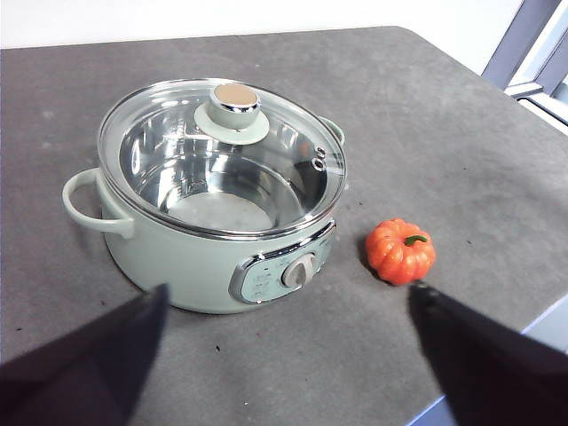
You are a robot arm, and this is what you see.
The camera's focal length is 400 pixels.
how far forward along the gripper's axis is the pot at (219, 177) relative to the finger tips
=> 39 cm
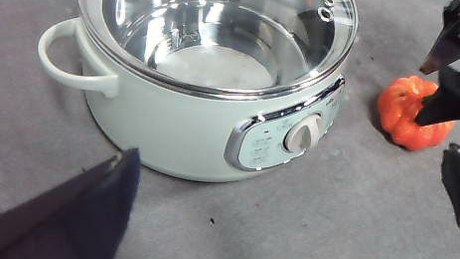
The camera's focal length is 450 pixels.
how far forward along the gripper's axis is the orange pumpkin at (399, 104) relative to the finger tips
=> 33 cm
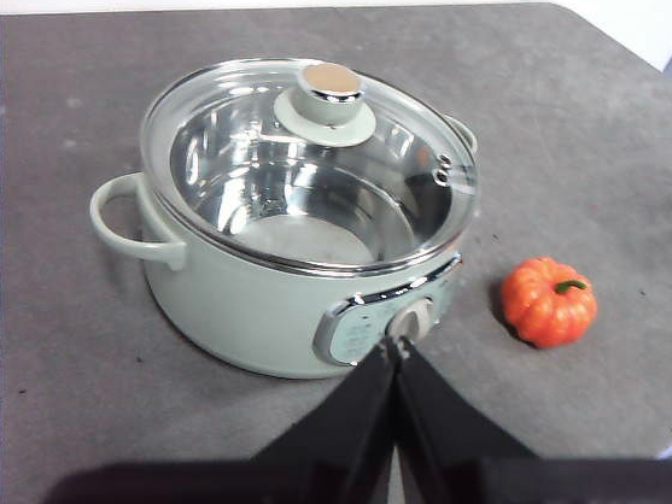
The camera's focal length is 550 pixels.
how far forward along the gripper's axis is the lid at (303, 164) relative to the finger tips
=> 38 cm
